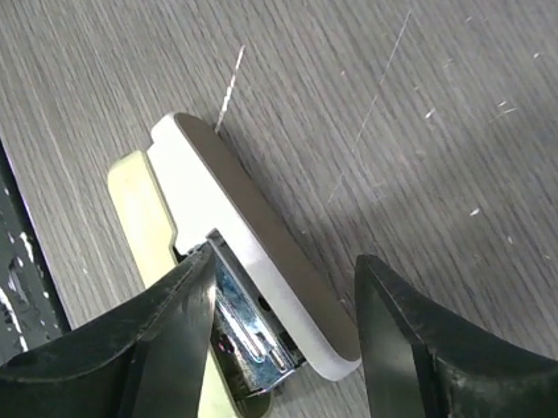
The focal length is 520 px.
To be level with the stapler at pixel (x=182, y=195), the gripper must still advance 0.030 m.
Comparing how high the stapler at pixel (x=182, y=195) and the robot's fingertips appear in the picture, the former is higher.
